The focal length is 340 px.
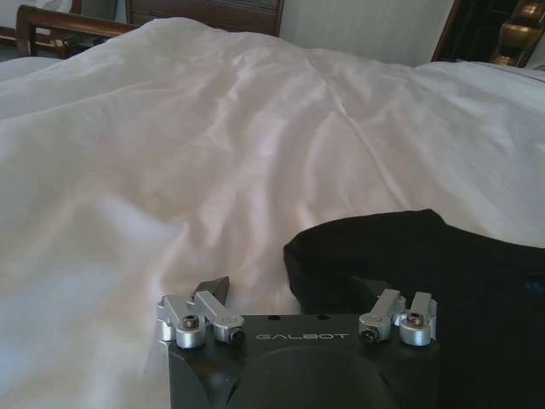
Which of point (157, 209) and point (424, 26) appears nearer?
point (157, 209)

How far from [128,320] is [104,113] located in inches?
11.15

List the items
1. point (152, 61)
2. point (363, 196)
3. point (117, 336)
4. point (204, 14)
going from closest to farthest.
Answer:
point (117, 336) < point (363, 196) < point (152, 61) < point (204, 14)

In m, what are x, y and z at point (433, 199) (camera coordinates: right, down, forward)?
(0.170, -0.010, 0.359)

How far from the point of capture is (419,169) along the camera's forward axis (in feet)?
1.379

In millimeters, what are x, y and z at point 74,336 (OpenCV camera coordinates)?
(-103, 66, 172)

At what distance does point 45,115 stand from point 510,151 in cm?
65.2

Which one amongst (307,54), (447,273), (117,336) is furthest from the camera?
(307,54)

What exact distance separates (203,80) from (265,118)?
189mm

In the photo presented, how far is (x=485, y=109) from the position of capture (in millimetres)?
772

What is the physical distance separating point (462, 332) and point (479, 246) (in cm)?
9.9

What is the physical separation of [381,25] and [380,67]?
7.918ft

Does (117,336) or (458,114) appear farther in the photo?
(458,114)

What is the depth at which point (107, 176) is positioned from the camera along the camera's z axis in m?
0.288

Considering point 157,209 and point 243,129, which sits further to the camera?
point 243,129

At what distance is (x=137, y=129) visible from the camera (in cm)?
38.1

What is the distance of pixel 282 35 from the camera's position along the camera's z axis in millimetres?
3041

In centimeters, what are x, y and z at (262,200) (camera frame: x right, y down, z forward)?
(-1.0, -0.7, 29.1)

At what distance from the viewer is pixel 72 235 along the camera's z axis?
221mm

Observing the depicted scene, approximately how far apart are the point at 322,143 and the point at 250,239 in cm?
22.3

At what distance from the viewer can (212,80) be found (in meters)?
0.608

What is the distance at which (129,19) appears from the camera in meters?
2.468

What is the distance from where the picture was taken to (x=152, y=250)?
0.748 feet
